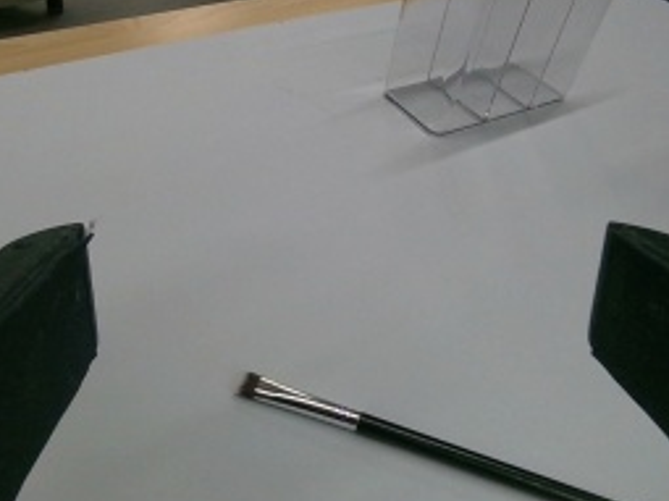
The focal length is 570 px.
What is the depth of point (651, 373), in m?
0.08
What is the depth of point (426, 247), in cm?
28.6
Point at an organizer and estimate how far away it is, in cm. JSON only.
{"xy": [505, 1], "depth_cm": 30.7}
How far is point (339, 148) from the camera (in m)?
0.34
